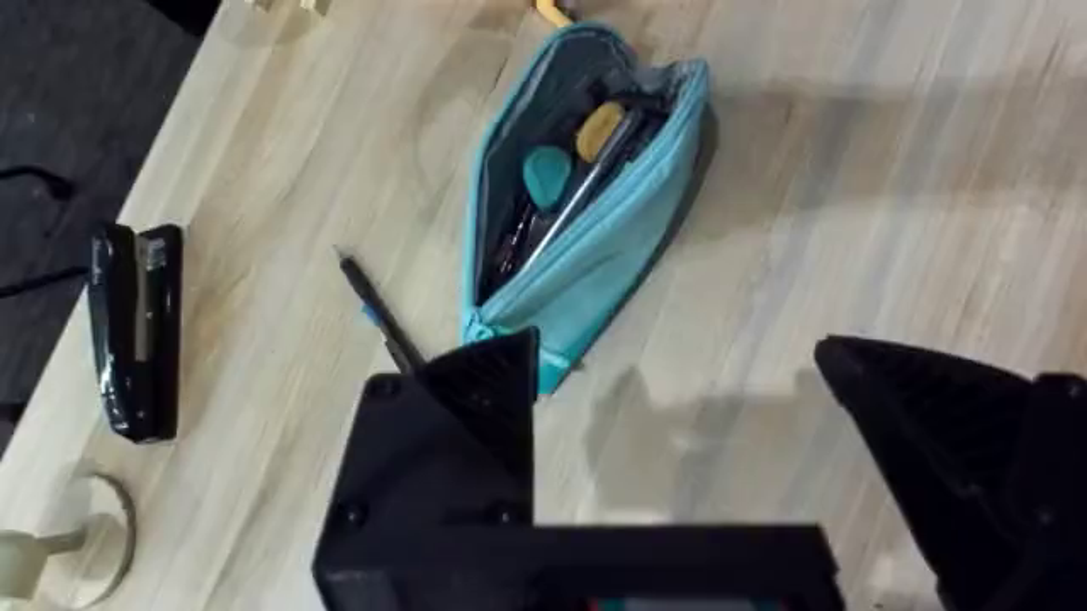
<question>Length of the black stapler at x=133, y=289?</question>
<answer>16.5 centimeters</answer>
<question>How far from the bag at x=561, y=297 is the black stapler at x=133, y=289?</question>
<answer>36.8 centimeters</answer>
<question>Compute the depth of the bag in camera coordinates.</question>
<answer>35.3 centimeters</answer>
